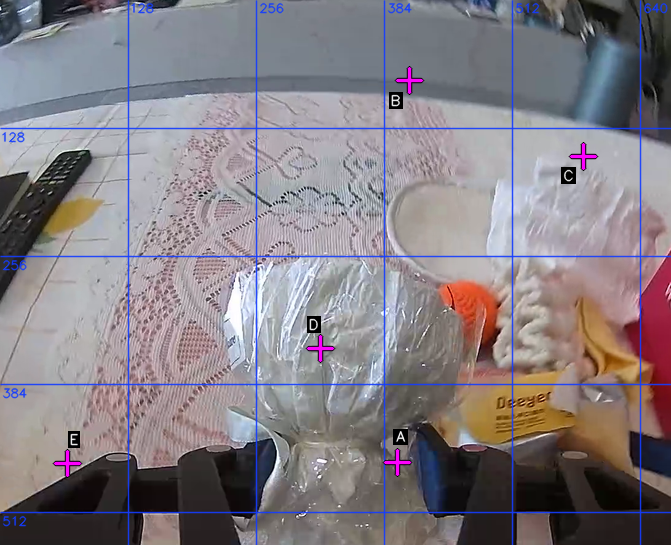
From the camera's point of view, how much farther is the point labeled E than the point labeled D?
About 10.0 cm
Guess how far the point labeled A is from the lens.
About 11.6 cm
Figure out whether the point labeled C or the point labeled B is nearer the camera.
The point labeled C
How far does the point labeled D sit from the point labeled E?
About 19.9 cm
